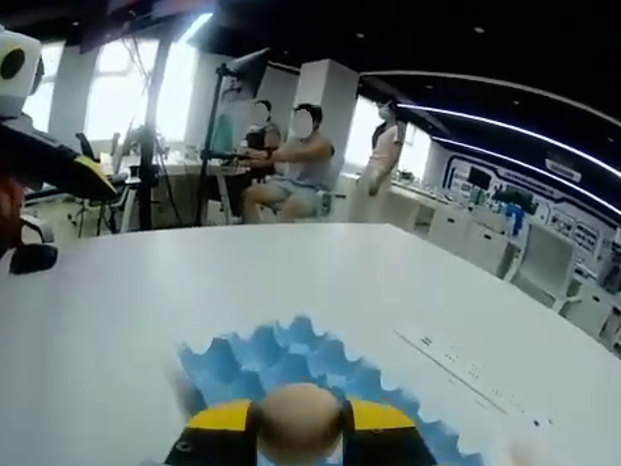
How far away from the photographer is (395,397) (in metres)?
0.197

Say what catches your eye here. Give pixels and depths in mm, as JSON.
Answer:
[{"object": "pale brown egg", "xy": [299, 422], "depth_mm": 90}, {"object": "blue moulded egg tray", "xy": [310, 369], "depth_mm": 212}, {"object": "white round table", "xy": [87, 343], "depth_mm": 196}]

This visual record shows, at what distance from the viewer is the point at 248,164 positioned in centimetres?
217.0

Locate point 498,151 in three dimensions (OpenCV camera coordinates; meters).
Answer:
(4.663, -2.218, 5.555)

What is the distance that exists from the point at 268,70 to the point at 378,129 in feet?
10.944

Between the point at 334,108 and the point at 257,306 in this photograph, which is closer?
the point at 257,306

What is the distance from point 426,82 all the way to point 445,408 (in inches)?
190.47

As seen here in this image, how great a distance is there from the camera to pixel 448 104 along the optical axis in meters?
4.374

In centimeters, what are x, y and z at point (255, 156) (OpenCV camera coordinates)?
(-40.1, -57.4, 197.3)

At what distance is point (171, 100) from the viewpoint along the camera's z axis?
3659mm

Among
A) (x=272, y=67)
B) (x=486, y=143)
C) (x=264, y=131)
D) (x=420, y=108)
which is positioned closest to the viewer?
(x=264, y=131)

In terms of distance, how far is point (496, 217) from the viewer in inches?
84.42

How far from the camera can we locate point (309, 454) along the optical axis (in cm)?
8.5

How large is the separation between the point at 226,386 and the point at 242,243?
389mm

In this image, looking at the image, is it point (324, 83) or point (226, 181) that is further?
point (324, 83)

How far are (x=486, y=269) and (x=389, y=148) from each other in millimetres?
1347

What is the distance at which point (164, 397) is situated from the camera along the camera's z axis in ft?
0.576

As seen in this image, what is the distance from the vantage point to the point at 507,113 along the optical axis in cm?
349.6
